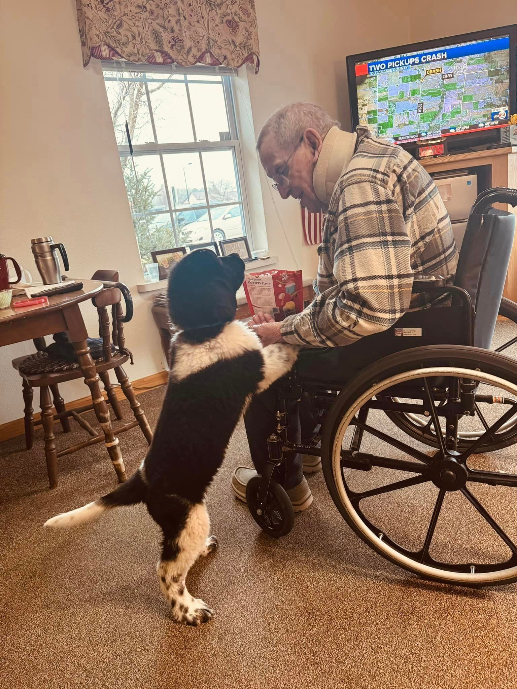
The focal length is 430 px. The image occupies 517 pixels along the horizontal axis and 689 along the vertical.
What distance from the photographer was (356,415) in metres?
1.30

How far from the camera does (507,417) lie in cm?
100

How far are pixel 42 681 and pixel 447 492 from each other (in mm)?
1295

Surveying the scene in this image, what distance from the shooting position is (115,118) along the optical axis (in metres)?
2.62

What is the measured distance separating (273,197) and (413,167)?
2232 millimetres

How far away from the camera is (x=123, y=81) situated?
260cm

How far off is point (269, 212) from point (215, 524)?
94.0 inches

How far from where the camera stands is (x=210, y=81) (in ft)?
9.62

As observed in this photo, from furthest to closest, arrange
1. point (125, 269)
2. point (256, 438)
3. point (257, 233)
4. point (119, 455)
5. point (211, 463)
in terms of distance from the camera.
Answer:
1. point (257, 233)
2. point (125, 269)
3. point (119, 455)
4. point (256, 438)
5. point (211, 463)

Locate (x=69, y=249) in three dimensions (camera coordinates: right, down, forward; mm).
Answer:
(-1077, -542, 2447)

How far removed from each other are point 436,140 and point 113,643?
3446mm

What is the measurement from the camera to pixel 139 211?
2.81 m

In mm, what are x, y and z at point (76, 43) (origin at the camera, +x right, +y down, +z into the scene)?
(-970, -1603, 2287)

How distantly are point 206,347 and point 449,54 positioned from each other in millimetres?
3059

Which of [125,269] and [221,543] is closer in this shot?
[221,543]

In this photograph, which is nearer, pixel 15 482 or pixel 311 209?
pixel 311 209

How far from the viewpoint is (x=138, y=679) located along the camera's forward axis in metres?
1.02

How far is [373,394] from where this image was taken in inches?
40.1

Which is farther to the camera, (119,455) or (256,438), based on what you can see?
(119,455)

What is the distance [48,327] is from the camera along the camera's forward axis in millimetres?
1553

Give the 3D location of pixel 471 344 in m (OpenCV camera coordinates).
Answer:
(0.50, 0.00, 1.01)

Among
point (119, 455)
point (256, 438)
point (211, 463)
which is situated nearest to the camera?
point (211, 463)

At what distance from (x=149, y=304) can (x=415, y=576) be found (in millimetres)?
2122
